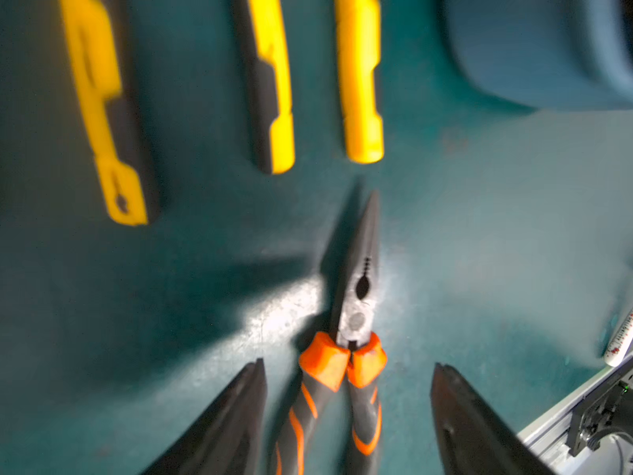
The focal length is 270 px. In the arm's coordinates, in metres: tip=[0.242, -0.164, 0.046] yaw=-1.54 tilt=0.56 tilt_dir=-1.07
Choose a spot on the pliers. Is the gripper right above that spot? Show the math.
Pliers: at (344, 352)
Spot straight below the gripper: (314, 330)
Error right in the image ≈ 0.010 m
Error up in the image ≈ -0.008 m
Image right, in the arm's axes = (cos(yaw), sin(yaw)) = (cos(-1.54), sin(-1.54)) = (0.031, -1.000)
Image up, in the arm's axes = (-sin(yaw), cos(yaw)) = (1.000, 0.031)
Move = error right × image right + error up × image up = 0.010 × (0.031, -1.000) + (-0.008) × (1.000, 0.031) = (-0.008, -0.010) m
Target = tip + move = (0.242, -0.164) + (-0.008, -0.010) = (0.234, -0.174) m
Distance to move = √((-0.008)² + (-0.010)²) = 0.013 m
Lined up (within 0.02 m)? 0.013 < 0.02, so yes
